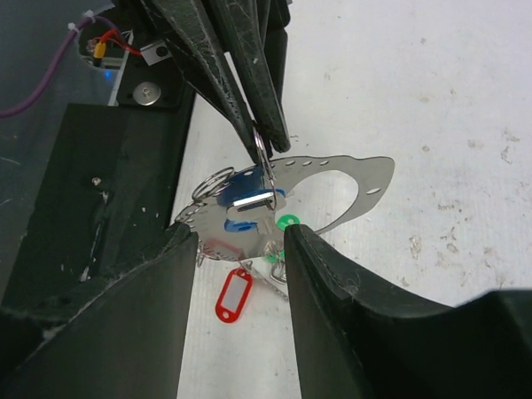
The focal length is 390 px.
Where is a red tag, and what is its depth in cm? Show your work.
Position in the image: (237, 285)
Edges: (223, 321), (244, 270)
Size in the image = √((244 - 223)² + (321 - 270)²) = 55 px
Physical size ≈ 4.7 cm
Distance = focal length × physical size / size in the image = 390 × 4.7 / 55 = 33.3 cm
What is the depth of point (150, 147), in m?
0.393
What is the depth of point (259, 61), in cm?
13.5
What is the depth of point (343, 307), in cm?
7.1
